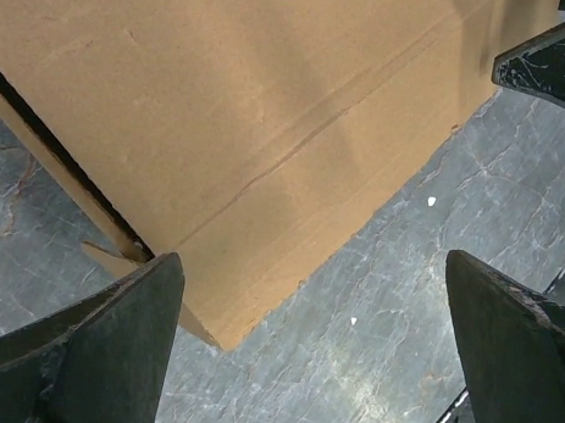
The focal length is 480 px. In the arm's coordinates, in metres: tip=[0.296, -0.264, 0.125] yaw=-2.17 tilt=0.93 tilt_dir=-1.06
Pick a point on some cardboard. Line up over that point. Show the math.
Cardboard: pixel (230, 79)
Where the gripper would land: (266, 247)
Gap right in the image ≈ -0.015 m
Gap up in the image ≈ 0.059 m
Image right, in the arm's axes = (cos(yaw), sin(yaw)) = (cos(-2.17), sin(-2.17)) = (-0.564, -0.826)
Image up, in the arm's axes = (-sin(yaw), cos(yaw)) = (0.826, -0.564)
Move = gap right × image right + gap up × image up = -0.015 × (-0.564, -0.826) + 0.059 × (0.826, -0.564) = (0.057, -0.021) m
New position = tip + move = (0.296, -0.264) + (0.057, -0.021) = (0.353, -0.285) m
Distance to move = √(0.057² + (-0.021)²) = 0.061 m
Lined up before the move (within 0.02 m)? 0.061 ≥ 0.02, so no
